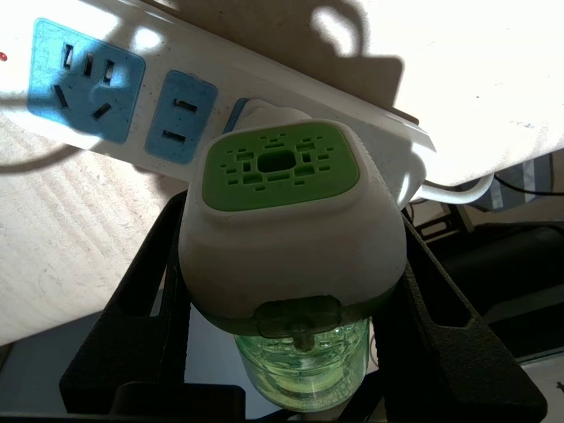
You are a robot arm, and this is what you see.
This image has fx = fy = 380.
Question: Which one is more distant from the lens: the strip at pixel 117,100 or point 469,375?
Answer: strip at pixel 117,100

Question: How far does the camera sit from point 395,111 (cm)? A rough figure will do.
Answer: 18

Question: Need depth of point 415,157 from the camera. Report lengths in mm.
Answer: 165

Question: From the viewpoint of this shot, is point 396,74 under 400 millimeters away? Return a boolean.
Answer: True

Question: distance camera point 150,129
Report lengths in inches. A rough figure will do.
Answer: 6

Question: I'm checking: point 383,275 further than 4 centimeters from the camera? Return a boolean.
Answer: True

